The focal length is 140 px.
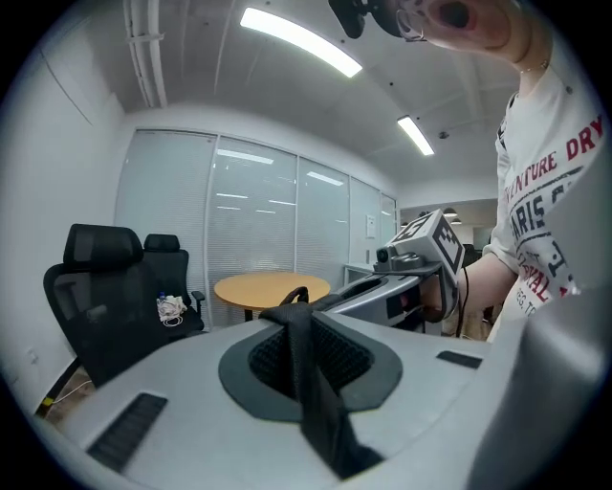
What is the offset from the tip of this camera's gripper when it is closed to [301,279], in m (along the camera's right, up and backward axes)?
(-0.048, -0.317, -1.309)

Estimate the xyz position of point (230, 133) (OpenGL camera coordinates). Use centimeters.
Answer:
(-91.0, 133.7, -139.5)

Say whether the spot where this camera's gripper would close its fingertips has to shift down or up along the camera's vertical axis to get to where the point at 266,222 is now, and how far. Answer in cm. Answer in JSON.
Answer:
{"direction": "up", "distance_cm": 30.0}

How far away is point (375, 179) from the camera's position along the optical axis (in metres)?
2.876

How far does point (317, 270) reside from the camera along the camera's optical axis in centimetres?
210.5

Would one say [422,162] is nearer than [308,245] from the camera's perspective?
No

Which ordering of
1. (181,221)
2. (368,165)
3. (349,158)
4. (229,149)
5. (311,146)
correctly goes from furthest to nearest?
(368,165) > (349,158) > (311,146) > (229,149) > (181,221)

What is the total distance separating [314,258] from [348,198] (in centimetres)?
124.0

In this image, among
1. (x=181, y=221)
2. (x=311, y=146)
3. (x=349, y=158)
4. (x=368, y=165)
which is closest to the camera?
(x=181, y=221)

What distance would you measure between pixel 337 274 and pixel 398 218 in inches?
100.84

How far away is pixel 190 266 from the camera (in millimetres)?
1264

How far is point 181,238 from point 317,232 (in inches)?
66.79

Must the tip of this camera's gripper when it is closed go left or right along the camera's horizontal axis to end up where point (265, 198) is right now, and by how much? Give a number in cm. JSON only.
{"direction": "left", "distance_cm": 49.5}

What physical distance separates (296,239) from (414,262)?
5.818ft

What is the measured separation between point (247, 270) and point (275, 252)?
15.99 inches

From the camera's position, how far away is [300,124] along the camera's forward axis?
1886mm

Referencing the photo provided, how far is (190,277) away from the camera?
4.141 ft

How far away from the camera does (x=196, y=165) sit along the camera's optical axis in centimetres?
124.0

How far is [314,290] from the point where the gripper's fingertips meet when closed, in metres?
1.061

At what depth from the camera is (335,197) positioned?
2241mm

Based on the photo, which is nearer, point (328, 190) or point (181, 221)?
point (181, 221)

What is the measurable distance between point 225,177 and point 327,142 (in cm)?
177.6

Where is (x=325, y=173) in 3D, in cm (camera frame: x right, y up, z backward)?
(31.3, 109.3, -213.3)

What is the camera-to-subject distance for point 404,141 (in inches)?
98.09

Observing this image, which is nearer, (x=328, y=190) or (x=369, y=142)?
(x=328, y=190)

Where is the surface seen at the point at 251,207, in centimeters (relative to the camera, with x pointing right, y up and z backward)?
(-62.3, 41.6, -159.2)

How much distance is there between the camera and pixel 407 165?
319.7 centimetres
